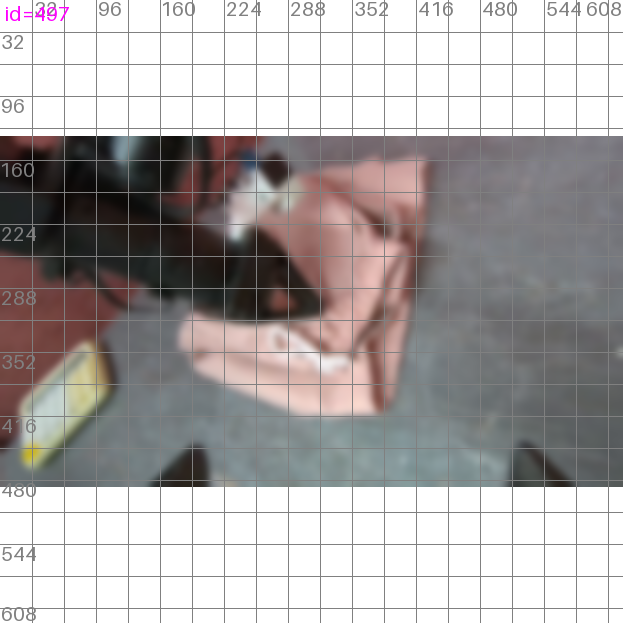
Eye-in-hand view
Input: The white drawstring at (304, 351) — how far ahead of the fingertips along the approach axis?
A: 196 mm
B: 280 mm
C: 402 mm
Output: A
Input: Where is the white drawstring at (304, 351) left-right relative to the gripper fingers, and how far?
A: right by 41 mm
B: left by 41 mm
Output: B
